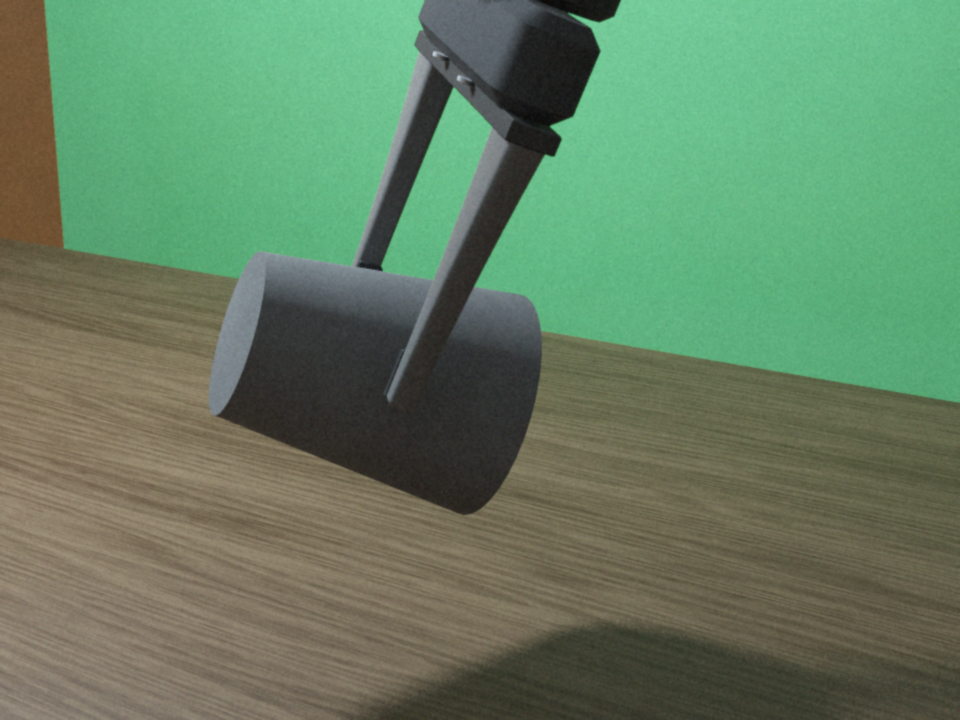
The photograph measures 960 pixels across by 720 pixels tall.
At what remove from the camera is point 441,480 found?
449mm

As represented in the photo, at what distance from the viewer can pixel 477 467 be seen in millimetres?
444

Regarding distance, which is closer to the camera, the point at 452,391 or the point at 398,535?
the point at 452,391

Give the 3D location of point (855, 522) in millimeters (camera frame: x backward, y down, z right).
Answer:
(-601, 68, 156)

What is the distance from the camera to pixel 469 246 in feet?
1.29

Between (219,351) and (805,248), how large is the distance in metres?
0.52

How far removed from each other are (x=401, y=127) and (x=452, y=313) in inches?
4.01

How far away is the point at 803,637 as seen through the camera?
1.651 feet

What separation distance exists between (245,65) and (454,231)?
2.472 feet

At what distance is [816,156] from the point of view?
88.0 centimetres

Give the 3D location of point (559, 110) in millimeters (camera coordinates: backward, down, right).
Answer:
(-382, -66, 21)

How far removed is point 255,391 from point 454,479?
0.223ft

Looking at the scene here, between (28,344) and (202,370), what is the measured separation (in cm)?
12.3

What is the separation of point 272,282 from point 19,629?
0.17 meters

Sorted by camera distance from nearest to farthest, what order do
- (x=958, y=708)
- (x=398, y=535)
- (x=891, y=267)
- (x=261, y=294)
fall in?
(x=261, y=294) < (x=958, y=708) < (x=398, y=535) < (x=891, y=267)

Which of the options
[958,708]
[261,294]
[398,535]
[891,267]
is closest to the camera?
[261,294]

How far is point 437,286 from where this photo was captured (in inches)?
15.90

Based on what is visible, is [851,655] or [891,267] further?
[891,267]

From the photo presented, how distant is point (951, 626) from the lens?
512 millimetres

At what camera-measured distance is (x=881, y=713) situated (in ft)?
1.49

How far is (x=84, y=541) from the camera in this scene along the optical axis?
57.9 centimetres

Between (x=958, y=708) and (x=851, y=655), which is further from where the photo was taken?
(x=851, y=655)

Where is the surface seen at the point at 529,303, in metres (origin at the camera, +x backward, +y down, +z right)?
(-0.464, -0.018, 0.016)
